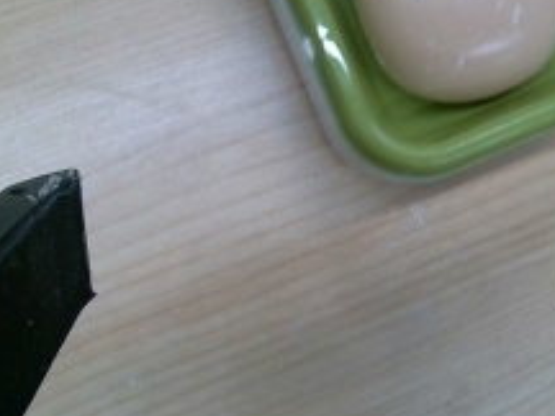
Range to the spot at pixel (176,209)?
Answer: Its depth is about 16.9 cm.
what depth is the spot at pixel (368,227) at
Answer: About 17.0 cm.
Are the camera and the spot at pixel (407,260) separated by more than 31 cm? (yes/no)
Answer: No.
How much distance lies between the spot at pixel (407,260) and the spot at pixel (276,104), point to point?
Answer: The distance is about 6.2 cm.
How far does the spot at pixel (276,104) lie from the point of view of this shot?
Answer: Roughly 16.9 cm from the viewpoint.
